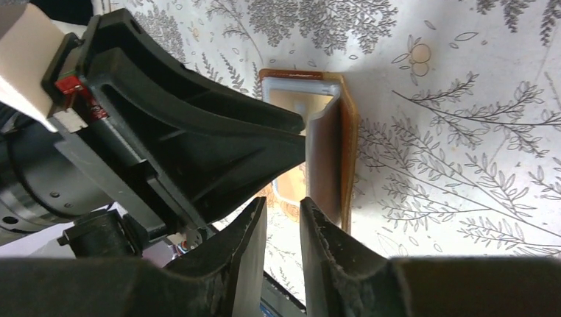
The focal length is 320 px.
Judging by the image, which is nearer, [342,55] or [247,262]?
[247,262]

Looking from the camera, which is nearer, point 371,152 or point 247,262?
point 247,262

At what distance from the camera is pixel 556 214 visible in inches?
5.73

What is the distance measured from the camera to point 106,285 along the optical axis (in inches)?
1.24

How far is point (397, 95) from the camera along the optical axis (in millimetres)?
181

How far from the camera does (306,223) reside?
0.366 feet

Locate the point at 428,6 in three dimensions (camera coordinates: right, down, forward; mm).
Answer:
(72, -74, 154)

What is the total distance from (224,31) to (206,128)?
6.14 inches

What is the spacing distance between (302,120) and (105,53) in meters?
0.120

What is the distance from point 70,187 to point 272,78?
0.144 metres

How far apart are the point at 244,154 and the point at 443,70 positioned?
111 mm

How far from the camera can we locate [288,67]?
0.761 ft

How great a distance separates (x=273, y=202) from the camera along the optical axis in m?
0.306

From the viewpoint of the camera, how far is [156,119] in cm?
13.9

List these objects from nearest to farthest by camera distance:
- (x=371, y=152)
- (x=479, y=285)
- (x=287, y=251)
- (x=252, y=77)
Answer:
1. (x=479, y=285)
2. (x=371, y=152)
3. (x=252, y=77)
4. (x=287, y=251)

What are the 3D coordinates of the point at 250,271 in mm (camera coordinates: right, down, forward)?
(-9, 32, 91)

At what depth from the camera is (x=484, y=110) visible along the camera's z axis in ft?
0.500

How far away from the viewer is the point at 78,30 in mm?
401

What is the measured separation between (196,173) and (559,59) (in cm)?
16.9

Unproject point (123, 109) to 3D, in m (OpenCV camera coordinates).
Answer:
(-0.061, -0.019, 0.124)

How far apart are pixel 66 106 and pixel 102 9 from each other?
1.213 feet

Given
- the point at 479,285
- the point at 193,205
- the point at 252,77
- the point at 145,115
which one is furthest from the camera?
the point at 252,77

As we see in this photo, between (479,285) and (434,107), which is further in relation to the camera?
(434,107)
